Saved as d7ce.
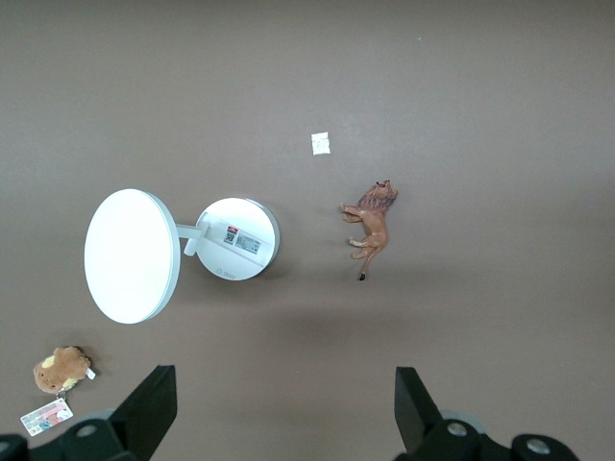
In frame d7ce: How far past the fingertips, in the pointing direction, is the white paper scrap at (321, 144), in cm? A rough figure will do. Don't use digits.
Thirty-eight centimetres.
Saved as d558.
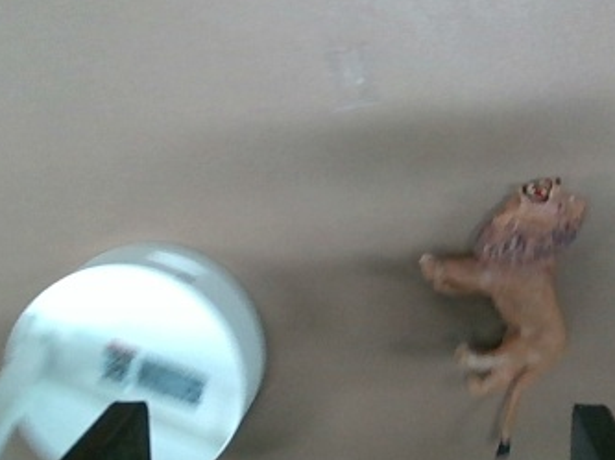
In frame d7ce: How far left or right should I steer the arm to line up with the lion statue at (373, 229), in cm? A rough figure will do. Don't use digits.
Ten centimetres right.
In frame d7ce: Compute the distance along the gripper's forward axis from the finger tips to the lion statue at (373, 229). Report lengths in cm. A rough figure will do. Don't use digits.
Thirty-six centimetres.
